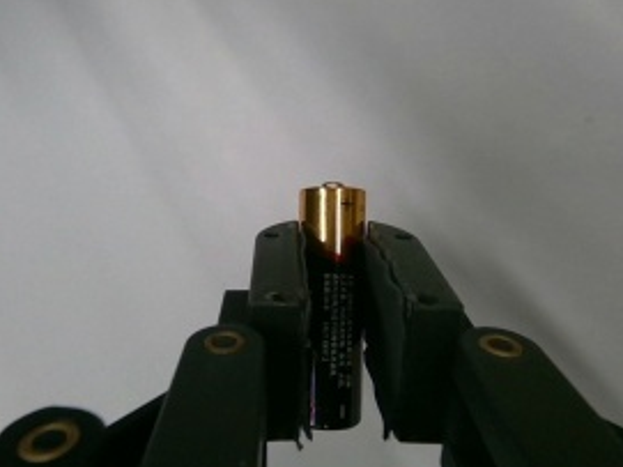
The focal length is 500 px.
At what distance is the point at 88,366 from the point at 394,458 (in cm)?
9.4

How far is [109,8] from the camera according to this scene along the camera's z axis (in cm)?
18.3

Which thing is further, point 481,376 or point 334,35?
point 334,35

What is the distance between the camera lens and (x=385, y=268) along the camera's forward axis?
0.275 feet

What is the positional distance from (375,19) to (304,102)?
3.6cm

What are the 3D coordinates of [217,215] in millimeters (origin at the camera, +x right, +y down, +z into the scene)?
(-30, -6, 156)

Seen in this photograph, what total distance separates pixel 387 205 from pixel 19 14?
16.6 cm

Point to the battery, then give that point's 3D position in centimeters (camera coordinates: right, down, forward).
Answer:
[332,304], at (0.3, 1.3, 8.9)

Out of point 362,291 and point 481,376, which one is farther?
point 362,291

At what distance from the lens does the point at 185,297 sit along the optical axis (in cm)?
15.1

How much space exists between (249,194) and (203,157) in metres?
0.021

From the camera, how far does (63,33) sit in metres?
0.184

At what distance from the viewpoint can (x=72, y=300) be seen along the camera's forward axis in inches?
6.21

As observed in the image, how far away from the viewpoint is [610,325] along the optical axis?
0.130m

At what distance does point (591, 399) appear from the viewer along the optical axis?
0.417ft

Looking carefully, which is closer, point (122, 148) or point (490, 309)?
point (490, 309)

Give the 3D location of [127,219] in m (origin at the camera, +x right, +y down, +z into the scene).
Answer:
(-0.061, -0.005, 0.161)

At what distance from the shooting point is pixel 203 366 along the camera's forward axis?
2.44 inches
